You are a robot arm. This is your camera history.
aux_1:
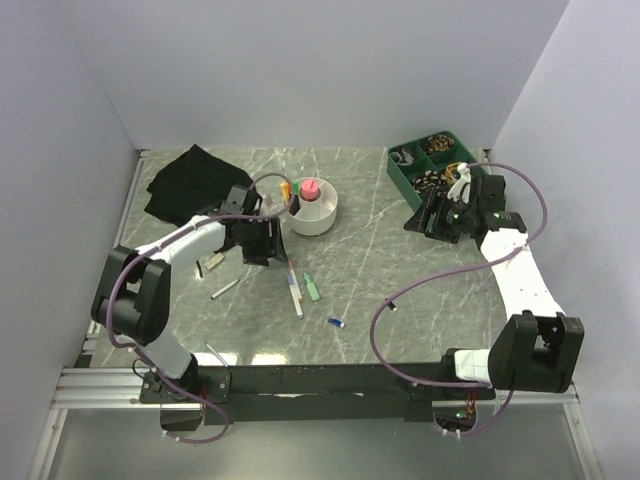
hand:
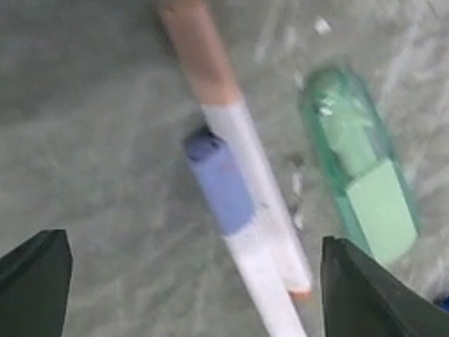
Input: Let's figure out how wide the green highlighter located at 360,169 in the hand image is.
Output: The width across the green highlighter located at 360,169 in the hand image works out to 1.0 inches.
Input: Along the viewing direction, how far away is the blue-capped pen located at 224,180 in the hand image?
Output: The blue-capped pen located at 224,180 in the hand image lies at roughly 8.1 inches from the camera.
